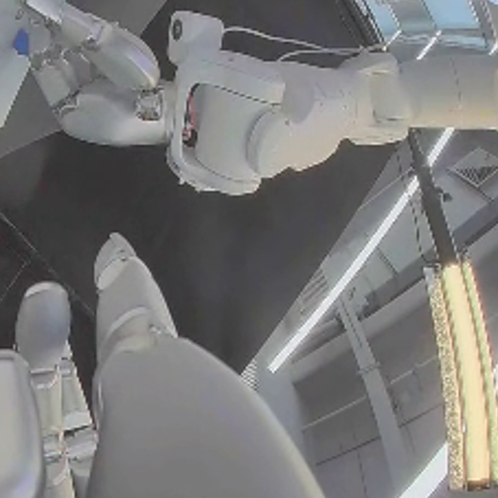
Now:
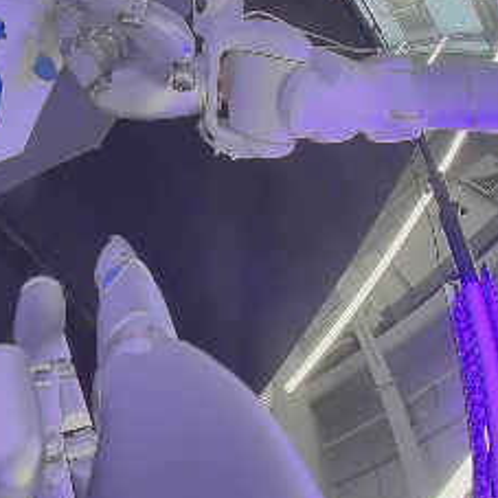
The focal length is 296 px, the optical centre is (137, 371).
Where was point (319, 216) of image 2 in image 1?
[304, 196]
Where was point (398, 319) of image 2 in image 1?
[382, 303]
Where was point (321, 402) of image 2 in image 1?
[304, 382]
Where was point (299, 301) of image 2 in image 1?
[282, 280]
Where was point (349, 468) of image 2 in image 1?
[331, 448]
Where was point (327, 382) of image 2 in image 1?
[311, 363]
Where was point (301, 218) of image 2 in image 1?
[286, 198]
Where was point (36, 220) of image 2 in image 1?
[19, 195]
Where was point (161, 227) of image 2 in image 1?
[145, 203]
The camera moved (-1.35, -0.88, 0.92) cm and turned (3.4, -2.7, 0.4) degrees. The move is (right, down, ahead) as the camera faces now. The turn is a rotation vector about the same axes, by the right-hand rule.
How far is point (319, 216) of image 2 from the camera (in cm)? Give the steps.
In image 1: (304, 196)
Lens distortion: too large to triangulate
Estimated depth ≈ 109.4 cm
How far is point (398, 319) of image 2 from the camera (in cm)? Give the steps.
In image 1: (382, 303)
Lens distortion: too large to triangulate
Estimated depth ≈ 250.1 cm
